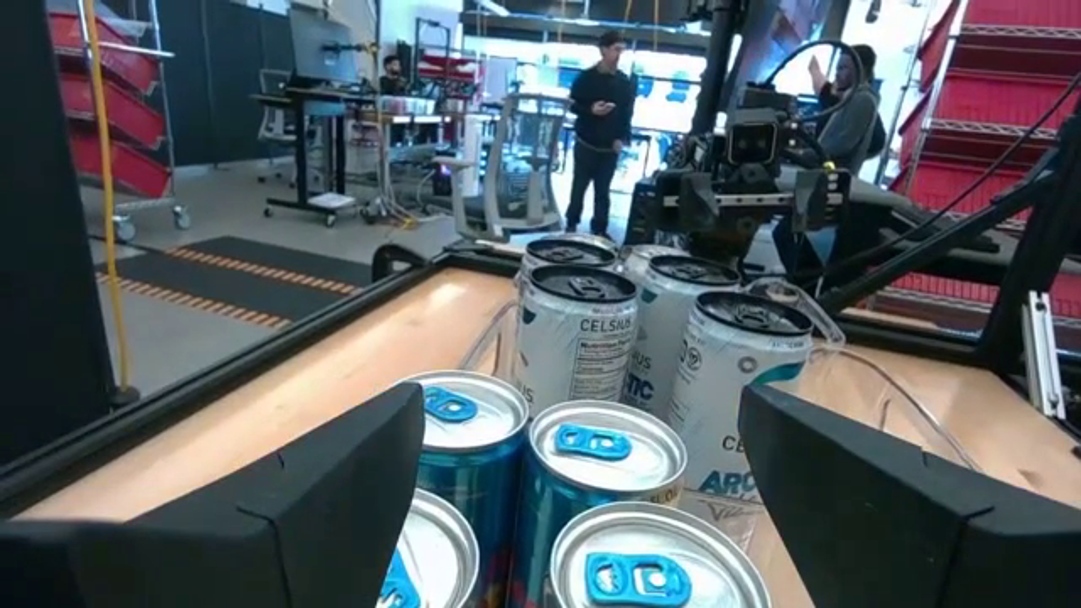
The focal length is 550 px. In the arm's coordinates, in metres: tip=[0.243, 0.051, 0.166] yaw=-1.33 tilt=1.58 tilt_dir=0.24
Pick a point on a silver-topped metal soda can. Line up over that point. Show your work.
Silver-topped metal soda can: pixel (639, 556)
Spot straight below the gripper: (568, 594)
Error right in the picture ≈ 0.018 m
Error up in the picture ≈ 0.011 m
Picture right, in the arm's axes = (cos(yaw), sin(yaw)) = (cos(-1.33), sin(-1.33)) = (0.238, -0.971)
Picture up, in the arm's axes = (-sin(yaw), cos(yaw)) = (0.971, 0.238)
Move = error right · picture right + error up · picture up = 0.018 · (0.238, -0.971) + 0.011 · (0.971, 0.238) = (0.015, -0.015) m
New position = tip + move = (0.243, 0.051) + (0.015, -0.015) = (0.258, 0.036) m
Distance to move = √(0.015² + (-0.015)²) = 0.021 m
Lined up to begin with (within 0.02 m)? 0.021 ≥ 0.02, so no
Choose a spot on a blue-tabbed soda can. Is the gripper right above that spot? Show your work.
Blue-tabbed soda can: pixel (475, 406)
Spot straight below the gripper: (568, 594)
Error right in the picture ≈ -0.031 m
Error up in the picture ≈ 0.076 m
Picture right, in the arm's axes = (cos(yaw), sin(yaw)) = (cos(-1.33), sin(-1.33)) = (0.238, -0.971)
Picture up, in the arm's axes = (-sin(yaw), cos(yaw)) = (0.971, 0.238)
Move = error right · picture right + error up · picture up = -0.031 · (0.238, -0.971) + 0.076 · (0.971, 0.238) = (0.066, 0.048) m
New position = tip + move = (0.243, 0.051) + (0.066, 0.048) = (0.309, 0.099) m
Distance to move = √(0.066² + 0.048²) = 0.082 m
Lined up (within 0.02 m)? 0.082 ≥ 0.02, so no
